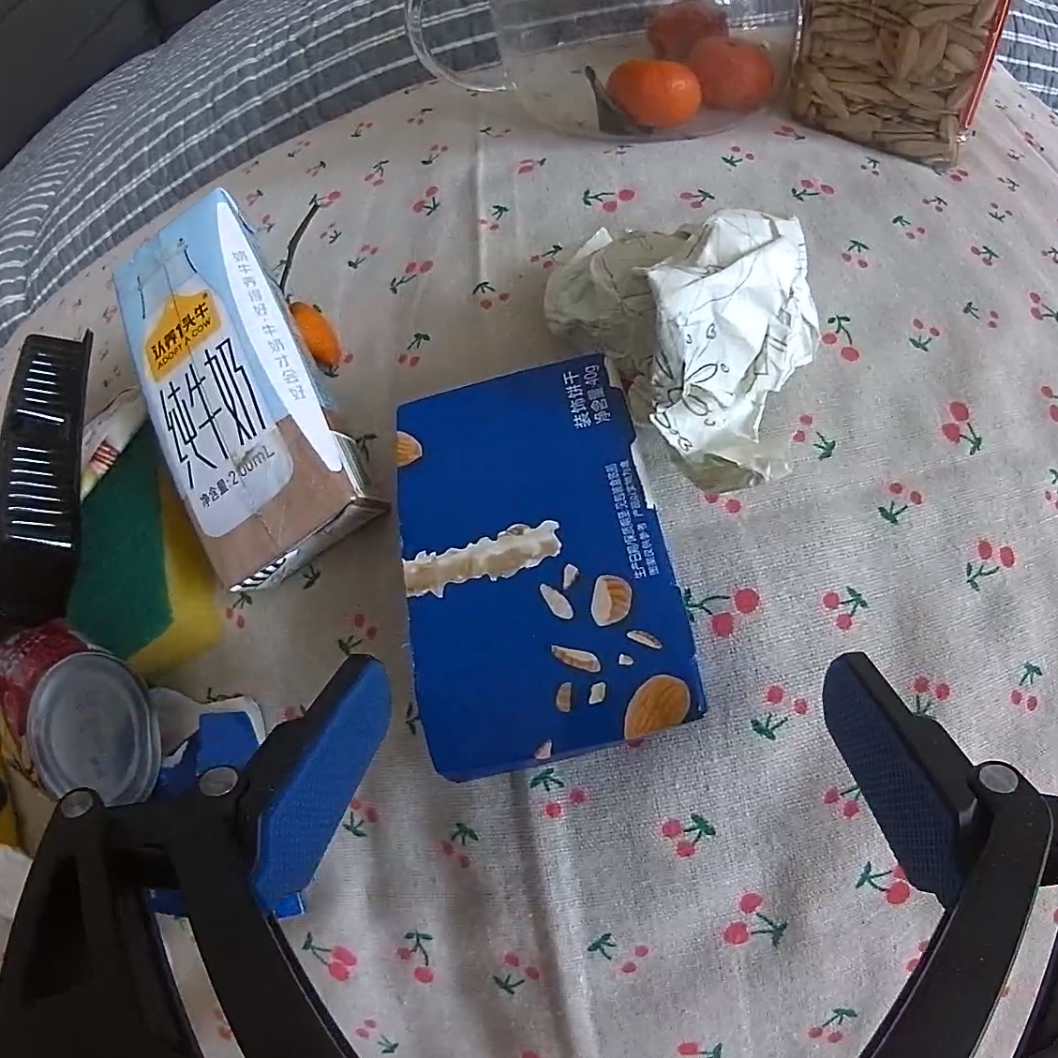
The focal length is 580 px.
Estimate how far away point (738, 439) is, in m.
0.124
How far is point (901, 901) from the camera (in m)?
0.106
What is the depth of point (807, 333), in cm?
13.8
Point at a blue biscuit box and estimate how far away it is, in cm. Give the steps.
Position in the image: (550, 635)
Edge pixels: (407, 600), (661, 532)
Span in the image = √((661 - 407)² + (600 - 532)²) = 263 px
Actual span ≈ 5.8 cm
Depth = focal length × actual span / span in the image = 580 × 5.8 / 263 = 12.8 cm
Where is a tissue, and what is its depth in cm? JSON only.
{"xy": [701, 314], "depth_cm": 11.5}
